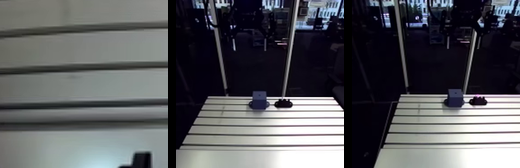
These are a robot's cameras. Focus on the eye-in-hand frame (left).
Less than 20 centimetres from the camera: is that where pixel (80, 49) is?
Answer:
no
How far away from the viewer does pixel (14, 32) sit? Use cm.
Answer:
Close to 54.0 centimetres.
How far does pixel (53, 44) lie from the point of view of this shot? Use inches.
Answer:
Estimated at 20.9 inches.
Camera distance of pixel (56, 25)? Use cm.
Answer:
Its depth is about 52.2 centimetres.
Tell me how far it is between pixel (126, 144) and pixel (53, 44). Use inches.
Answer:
Roughly 6.3 inches.
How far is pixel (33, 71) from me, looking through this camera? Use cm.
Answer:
About 55.2 centimetres from the camera.
